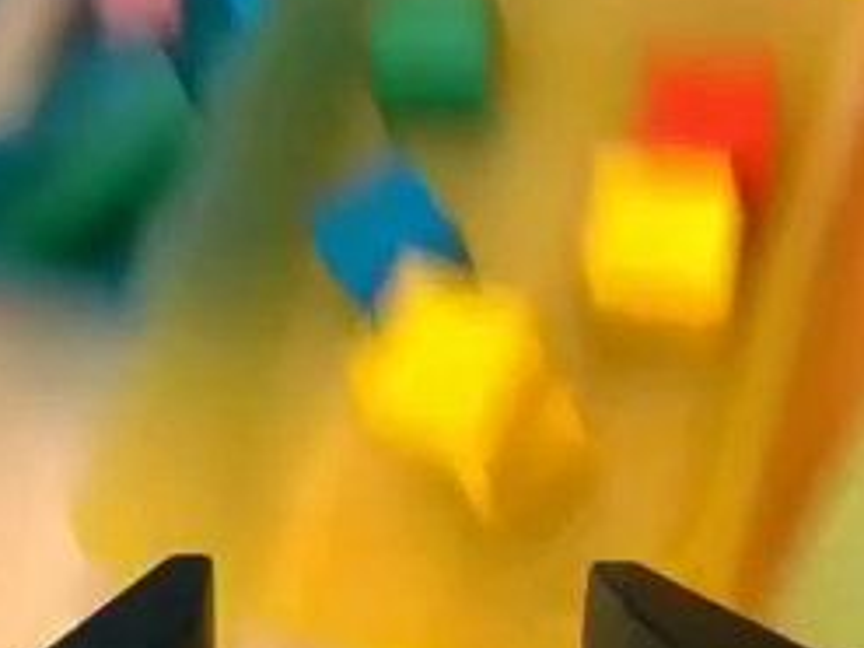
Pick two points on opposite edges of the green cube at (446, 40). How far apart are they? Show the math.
Actual size ≈ 3.2 cm
Edges: (369, 40), (494, 40)
Size in the image = 494 - 369 = 125 px
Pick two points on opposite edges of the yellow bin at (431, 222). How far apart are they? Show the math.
Actual size ≈ 13.0 cm
Edges: (204, 153), (800, 335)
Size in the image = √((800 - 204)² + (335 - 153)²) = 623 px
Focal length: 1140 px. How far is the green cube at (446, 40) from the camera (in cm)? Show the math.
Depth = focal length × actual size / size in the image = 1140 × 3.2 / 125 = 29.2 cm
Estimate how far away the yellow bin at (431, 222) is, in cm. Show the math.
Depth = focal length × actual size / size in the image = 1140 × 13.0 / 623 = 23.8 cm
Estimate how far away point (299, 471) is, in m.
0.296
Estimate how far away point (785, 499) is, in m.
0.262
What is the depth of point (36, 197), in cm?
31.5
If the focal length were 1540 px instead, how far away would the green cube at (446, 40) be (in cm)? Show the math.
Depth = focal length × actual size / size in the image = 1540 × 3.2 / 125 = 39.4 cm
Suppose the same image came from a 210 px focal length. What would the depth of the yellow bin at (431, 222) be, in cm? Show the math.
Depth = focal length × actual size / size in the image = 210 × 13.0 / 623 = 4.4 cm
